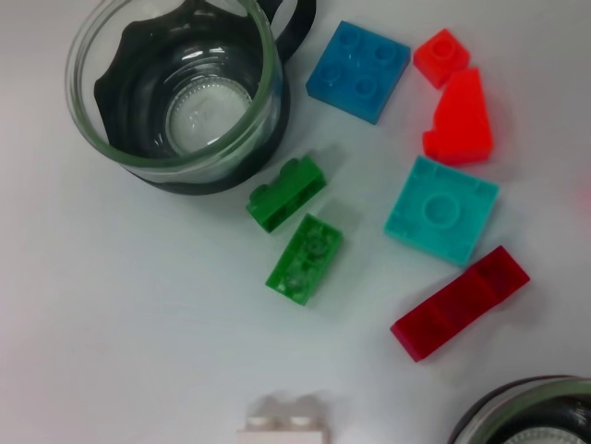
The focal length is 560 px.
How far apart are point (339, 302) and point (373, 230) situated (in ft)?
0.100

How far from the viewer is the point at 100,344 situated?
0.222 metres

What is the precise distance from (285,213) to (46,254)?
10.3 centimetres

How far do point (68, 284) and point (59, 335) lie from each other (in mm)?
20

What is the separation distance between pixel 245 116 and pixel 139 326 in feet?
0.307

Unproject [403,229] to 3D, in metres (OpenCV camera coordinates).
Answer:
(0.037, 0.002, 0.206)

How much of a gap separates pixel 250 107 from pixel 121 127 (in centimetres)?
6.2

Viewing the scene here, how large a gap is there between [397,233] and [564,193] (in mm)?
63

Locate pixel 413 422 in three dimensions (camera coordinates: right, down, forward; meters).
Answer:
(0.039, 0.069, 0.198)

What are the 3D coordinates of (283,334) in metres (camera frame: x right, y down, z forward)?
(-0.007, 0.041, 0.212)

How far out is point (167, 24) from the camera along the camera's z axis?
0.221m

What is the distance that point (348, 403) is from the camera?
0.664ft

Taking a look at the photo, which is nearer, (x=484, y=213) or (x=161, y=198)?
(x=484, y=213)

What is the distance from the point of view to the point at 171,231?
22.8 centimetres

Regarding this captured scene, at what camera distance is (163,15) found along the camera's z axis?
8.61 inches

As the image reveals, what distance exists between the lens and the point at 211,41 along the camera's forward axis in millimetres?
227

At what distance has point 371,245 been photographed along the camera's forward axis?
0.703ft

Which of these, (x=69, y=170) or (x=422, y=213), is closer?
(x=422, y=213)

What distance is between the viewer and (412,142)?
0.724 ft

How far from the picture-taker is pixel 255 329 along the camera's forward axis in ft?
0.701

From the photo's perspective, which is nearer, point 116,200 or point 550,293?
point 550,293
